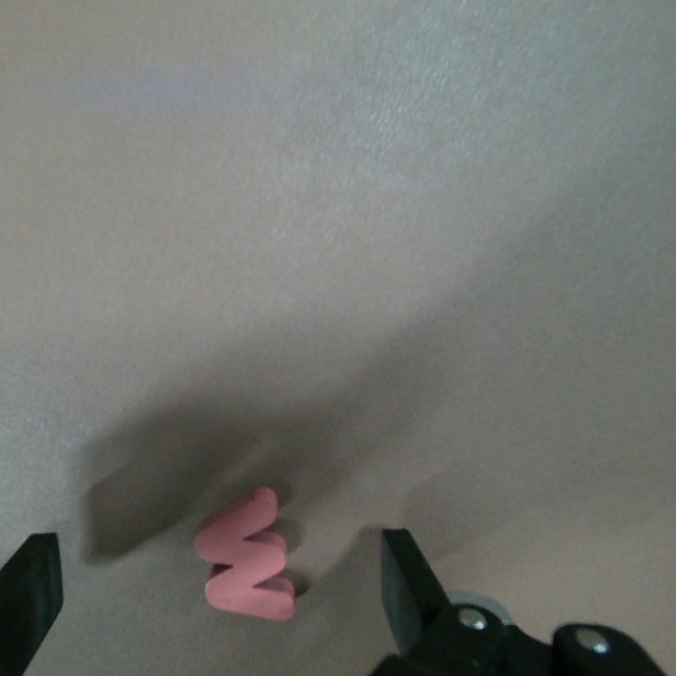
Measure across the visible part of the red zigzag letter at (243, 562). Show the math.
Physical span ~ 3.2 cm
Endpoints: (232, 504), (253, 615)
Span in pixels = sqrt((253 - 232)**2 + (615 - 504)**2) = 113 px
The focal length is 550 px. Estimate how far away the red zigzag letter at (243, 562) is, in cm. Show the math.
Distance from the camera = focal length * physical span / span in pixels = 550 * 3.2 / 113 = 15.6 cm
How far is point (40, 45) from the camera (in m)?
0.144
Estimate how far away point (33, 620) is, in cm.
13.0
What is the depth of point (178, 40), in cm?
14.2
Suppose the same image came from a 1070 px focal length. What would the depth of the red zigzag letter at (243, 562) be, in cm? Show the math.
Distance from the camera = focal length * physical span / span in pixels = 1070 * 3.2 / 113 = 30.3 cm
